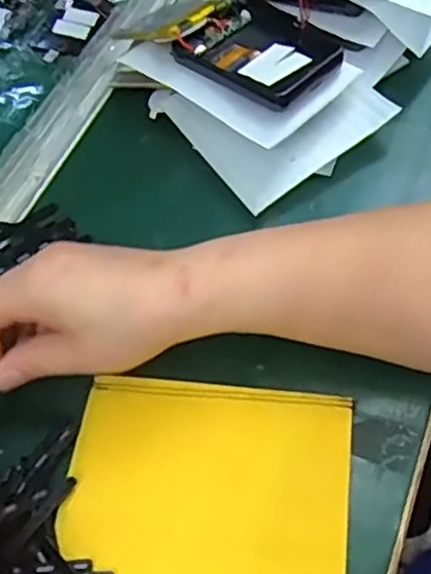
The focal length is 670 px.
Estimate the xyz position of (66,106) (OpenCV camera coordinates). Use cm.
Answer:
(-11.6, -14.1, 51.7)

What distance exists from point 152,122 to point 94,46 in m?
0.100

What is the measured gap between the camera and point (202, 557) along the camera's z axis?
0.352m

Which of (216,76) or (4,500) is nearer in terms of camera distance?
(4,500)

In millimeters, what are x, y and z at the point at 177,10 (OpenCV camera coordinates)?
(-31, -225, 531)

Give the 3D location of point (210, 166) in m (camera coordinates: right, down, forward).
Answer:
(-0.004, -0.084, 0.463)

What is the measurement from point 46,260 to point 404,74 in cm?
32.2

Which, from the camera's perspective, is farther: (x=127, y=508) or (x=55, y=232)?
(x=55, y=232)

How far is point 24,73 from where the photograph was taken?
1.800 ft

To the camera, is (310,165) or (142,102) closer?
(310,165)

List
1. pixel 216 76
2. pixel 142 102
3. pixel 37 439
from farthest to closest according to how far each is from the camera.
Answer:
pixel 142 102
pixel 216 76
pixel 37 439

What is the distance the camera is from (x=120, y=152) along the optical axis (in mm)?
498

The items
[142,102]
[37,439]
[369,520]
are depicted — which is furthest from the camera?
[142,102]

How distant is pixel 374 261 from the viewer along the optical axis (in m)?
0.346

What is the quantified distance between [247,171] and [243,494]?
0.689 feet

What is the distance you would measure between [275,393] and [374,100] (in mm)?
222

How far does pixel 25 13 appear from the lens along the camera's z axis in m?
0.580

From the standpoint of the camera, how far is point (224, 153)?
1.519ft

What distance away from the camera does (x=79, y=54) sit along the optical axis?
0.545m

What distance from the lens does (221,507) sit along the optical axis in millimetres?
362

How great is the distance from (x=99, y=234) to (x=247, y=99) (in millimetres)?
135

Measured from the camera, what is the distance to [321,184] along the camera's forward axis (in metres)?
0.455

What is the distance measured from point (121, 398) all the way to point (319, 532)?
13.3 cm
